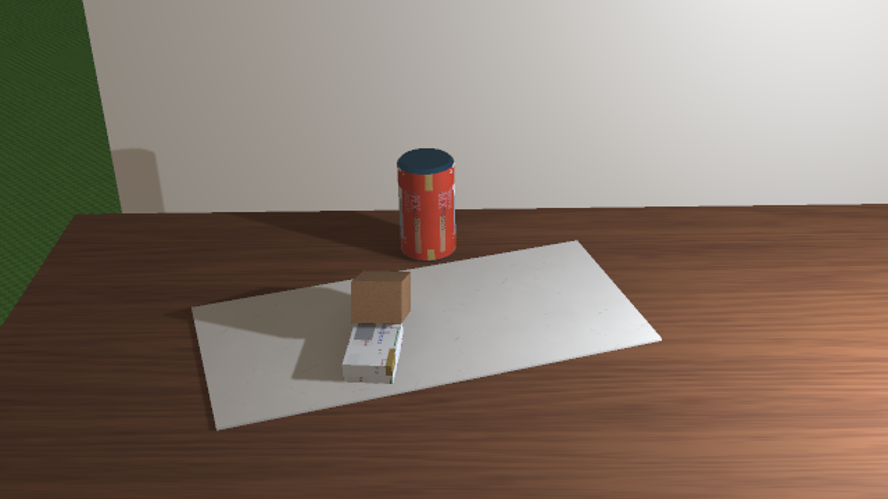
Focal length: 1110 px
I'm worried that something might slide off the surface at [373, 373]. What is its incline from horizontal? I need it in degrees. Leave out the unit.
89
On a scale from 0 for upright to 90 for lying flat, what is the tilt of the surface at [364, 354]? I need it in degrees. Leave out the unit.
90
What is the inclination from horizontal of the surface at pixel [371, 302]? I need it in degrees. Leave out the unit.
68
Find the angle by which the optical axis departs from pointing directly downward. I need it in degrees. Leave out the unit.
61
